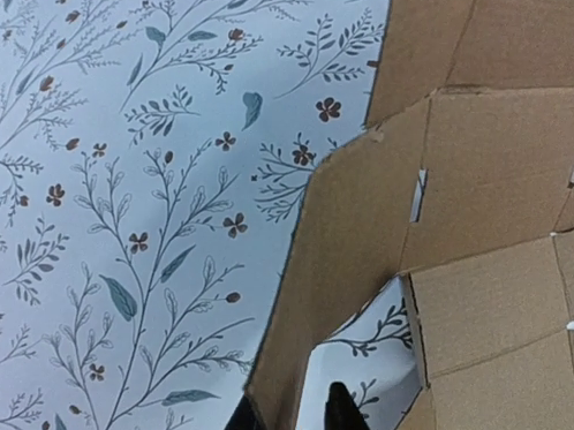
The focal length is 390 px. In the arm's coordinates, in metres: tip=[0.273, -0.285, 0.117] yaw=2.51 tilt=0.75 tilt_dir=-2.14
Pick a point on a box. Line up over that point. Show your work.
Box: at (528, 112)
Going straight down, the gripper lands at: (309, 359)
Error right in the picture ≈ 0.097 m
Error up in the picture ≈ 0.102 m
Picture right, in the arm's axes = (cos(yaw), sin(yaw)) = (cos(2.51), sin(2.51)) = (-0.807, 0.590)
Picture up, in the arm's axes = (-sin(yaw), cos(yaw)) = (-0.590, -0.807)
Move = error right * picture right + error up * picture up = 0.097 * (-0.807, 0.590) + 0.102 * (-0.590, -0.807) = (-0.138, -0.025) m
Target = tip + move = (0.273, -0.285) + (-0.138, -0.025) = (0.135, -0.310) m
Distance to move = sqrt((-0.138)^2 + (-0.025)^2) = 0.140 m
Already lined up (within 0.02 m)? 0.140 >= 0.02, so no
